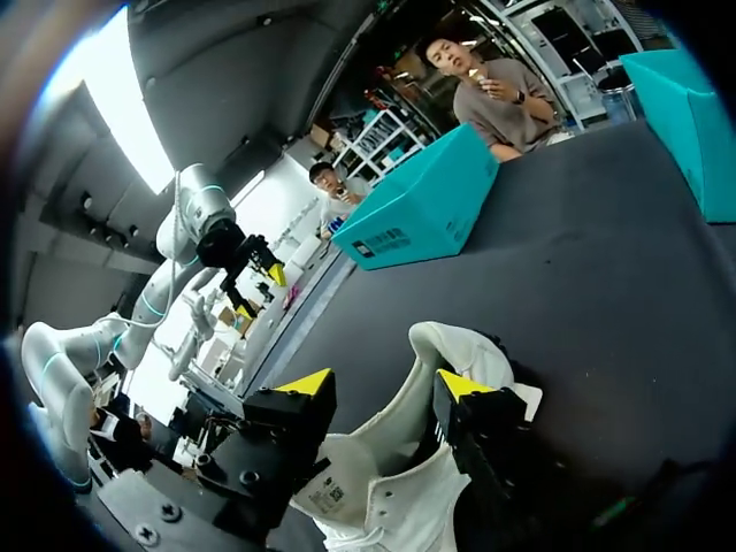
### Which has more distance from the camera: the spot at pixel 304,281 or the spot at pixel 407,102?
The more distant is the spot at pixel 407,102.

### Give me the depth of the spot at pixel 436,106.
Depth: 3.05 meters.

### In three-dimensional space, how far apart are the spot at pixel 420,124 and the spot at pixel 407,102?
About 0.38 meters.

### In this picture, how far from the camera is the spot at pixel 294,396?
It's about 0.08 meters away.

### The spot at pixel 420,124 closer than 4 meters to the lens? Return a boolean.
true

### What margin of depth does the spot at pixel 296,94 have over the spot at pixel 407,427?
2.92 meters behind.

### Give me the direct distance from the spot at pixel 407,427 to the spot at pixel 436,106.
Looks like 4.19 meters.

